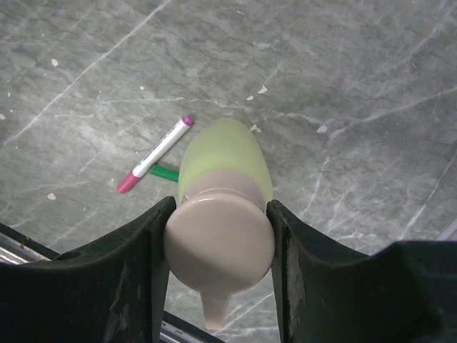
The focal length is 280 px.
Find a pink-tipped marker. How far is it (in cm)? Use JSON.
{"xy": [183, 125], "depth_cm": 30.4}
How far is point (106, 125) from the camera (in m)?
0.32
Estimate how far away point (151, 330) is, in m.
0.10
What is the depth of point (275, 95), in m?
0.30
